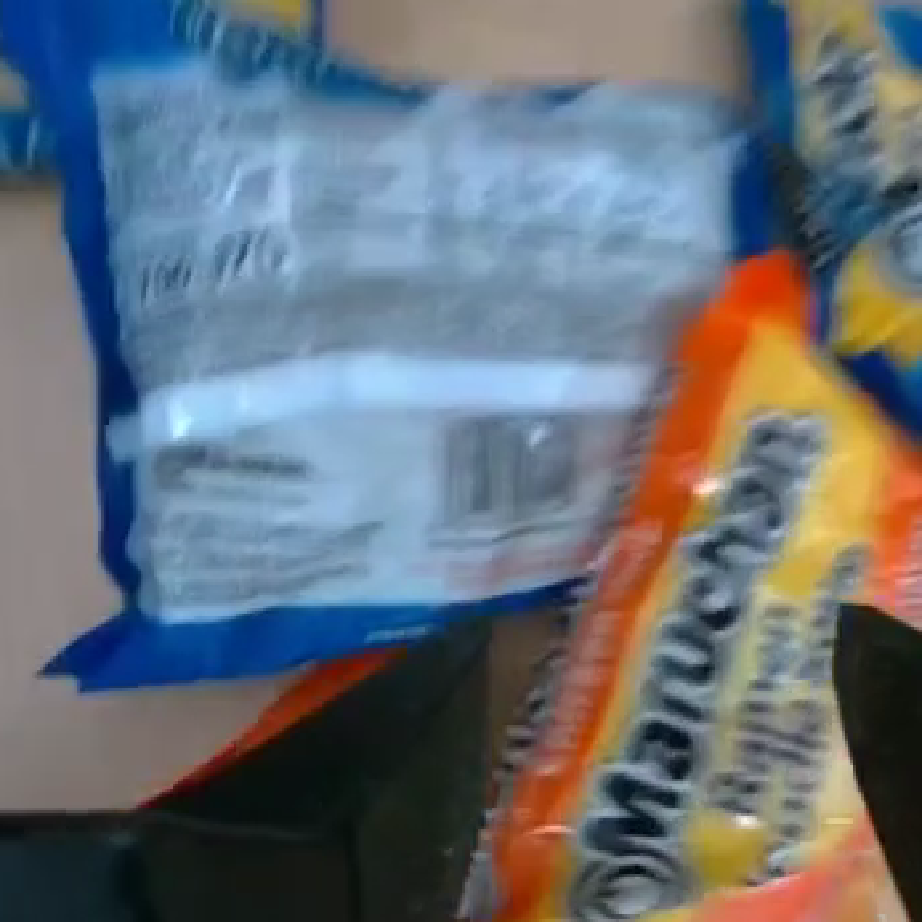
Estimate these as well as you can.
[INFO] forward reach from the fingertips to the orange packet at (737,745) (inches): 0.9
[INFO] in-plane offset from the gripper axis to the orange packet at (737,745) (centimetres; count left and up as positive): (-1.5, -3.3)
